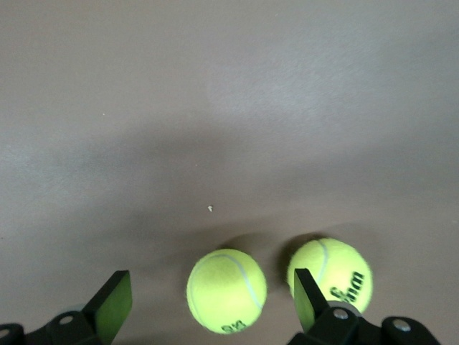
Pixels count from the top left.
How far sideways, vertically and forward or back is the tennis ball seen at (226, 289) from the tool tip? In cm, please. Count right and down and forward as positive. [1, 4, 5]
